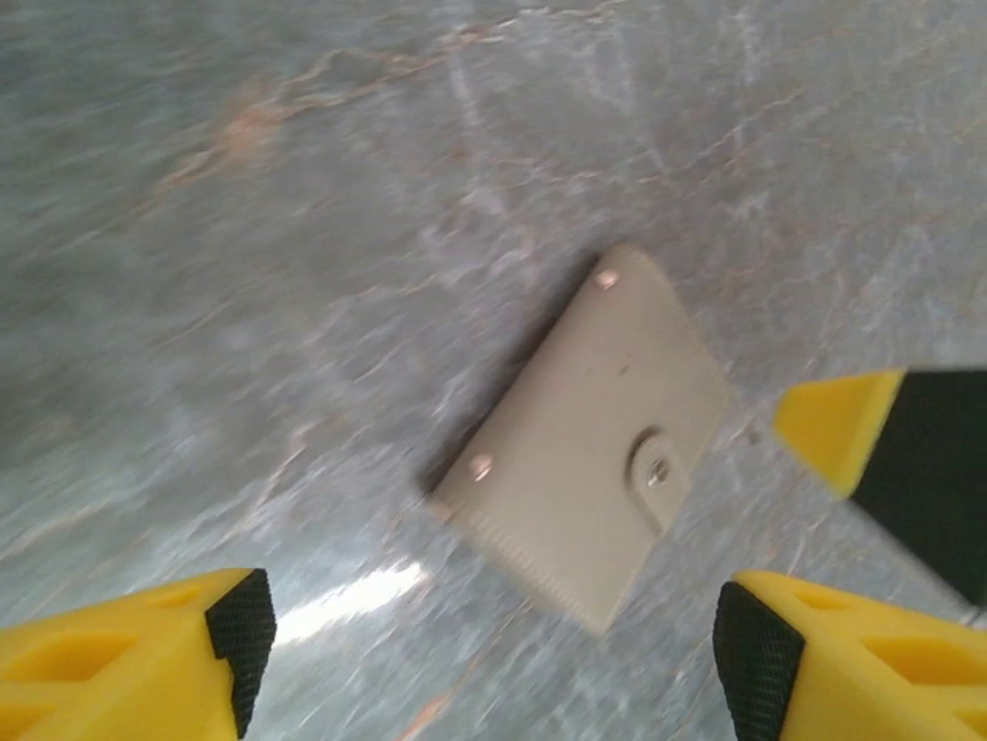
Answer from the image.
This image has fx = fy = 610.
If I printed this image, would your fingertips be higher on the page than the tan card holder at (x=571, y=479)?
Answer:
Nope.
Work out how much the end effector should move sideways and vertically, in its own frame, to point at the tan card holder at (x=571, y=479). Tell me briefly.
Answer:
Shift 23 mm to the right and 36 mm down.
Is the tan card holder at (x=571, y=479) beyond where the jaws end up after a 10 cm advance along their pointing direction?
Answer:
Nope.
